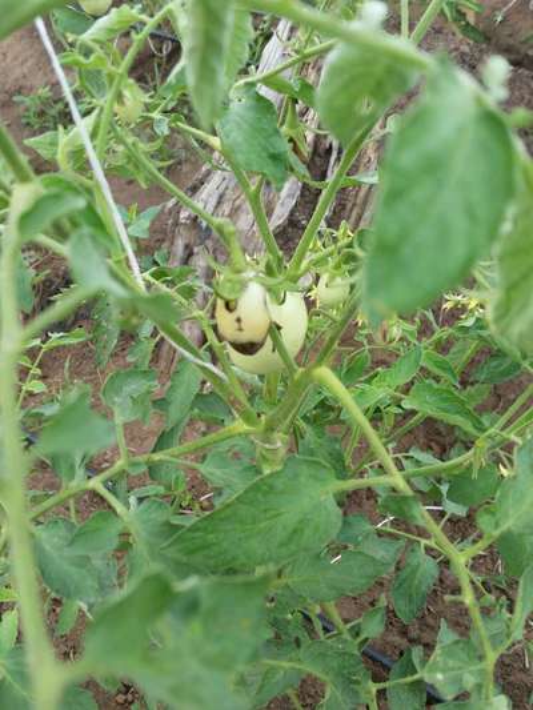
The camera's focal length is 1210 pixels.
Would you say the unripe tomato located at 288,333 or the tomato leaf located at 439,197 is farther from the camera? The unripe tomato
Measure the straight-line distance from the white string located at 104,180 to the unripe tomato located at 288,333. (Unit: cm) 14.0 centimetres
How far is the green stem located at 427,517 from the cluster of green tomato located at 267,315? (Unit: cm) 14.5 centimetres
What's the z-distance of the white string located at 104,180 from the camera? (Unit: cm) 66.5 centimetres
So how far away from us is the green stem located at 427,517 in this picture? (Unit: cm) 61.0 centimetres
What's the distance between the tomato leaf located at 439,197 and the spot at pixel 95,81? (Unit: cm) 32.2 centimetres
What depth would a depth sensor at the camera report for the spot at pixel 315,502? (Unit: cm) 61.3 centimetres
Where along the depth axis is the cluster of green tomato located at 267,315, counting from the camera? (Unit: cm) 67.0 centimetres
